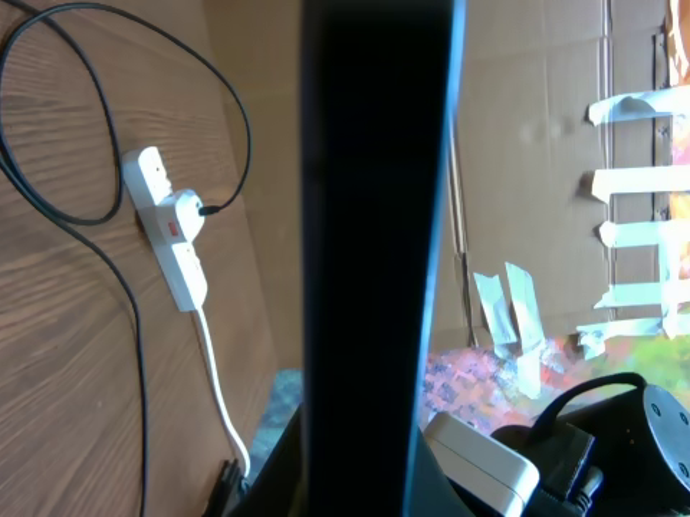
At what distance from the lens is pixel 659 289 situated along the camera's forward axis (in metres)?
1.024

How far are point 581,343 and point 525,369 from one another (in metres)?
0.136

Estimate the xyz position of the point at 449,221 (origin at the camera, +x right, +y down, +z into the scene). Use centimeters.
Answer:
(21.9, -7.7, 99.0)

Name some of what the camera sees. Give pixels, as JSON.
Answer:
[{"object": "dark band", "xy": [377, 214]}]

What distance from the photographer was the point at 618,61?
0.895m

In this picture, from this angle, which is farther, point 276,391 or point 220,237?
point 276,391

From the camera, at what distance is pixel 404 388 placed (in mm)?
52

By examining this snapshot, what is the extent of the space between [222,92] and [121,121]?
444 millimetres

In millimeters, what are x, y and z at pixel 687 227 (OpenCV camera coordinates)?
(716, -65, 983)

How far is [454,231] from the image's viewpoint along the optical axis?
996 millimetres

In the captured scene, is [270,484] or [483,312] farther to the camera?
[483,312]

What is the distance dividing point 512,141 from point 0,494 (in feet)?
3.086

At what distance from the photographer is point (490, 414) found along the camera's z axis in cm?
111.6

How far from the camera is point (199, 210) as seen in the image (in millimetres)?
547

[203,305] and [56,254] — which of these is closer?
[56,254]

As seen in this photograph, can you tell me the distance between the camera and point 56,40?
0.414m

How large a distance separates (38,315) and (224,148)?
0.596m

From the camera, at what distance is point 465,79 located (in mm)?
914
